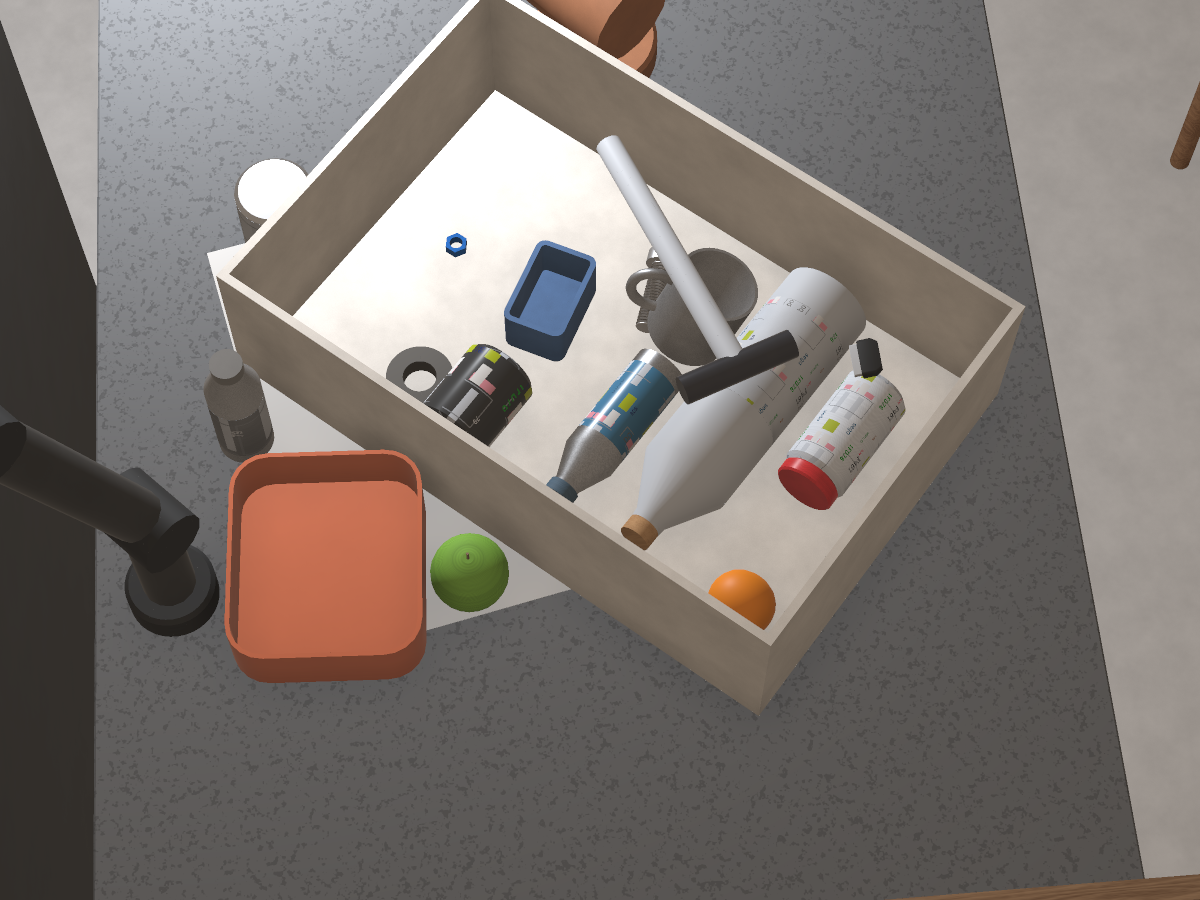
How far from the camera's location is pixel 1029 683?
2241mm

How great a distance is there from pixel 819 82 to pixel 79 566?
1.04 m

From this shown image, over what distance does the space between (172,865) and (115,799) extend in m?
0.08

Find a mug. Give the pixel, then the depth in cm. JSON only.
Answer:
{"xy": [675, 314], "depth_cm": 231.1}

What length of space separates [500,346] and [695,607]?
398 millimetres

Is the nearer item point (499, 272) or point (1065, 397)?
point (499, 272)

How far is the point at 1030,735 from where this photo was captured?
2220 millimetres

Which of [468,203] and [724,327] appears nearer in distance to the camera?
[724,327]

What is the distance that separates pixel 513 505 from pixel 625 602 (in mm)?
132

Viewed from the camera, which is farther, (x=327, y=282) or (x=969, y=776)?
(x=327, y=282)

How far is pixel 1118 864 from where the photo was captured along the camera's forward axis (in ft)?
7.11

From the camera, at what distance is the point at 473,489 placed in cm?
223.7

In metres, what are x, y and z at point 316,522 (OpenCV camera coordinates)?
(-0.262, 0.067, 2.305)

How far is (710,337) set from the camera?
7.357ft

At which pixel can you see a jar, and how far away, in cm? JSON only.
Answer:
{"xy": [841, 440], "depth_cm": 227.3}

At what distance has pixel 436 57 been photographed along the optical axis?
2.35 meters

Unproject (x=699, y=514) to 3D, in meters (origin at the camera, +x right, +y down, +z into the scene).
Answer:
(0.090, 0.058, 2.253)

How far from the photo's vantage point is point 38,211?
2809 mm

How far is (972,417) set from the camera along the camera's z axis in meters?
2.32
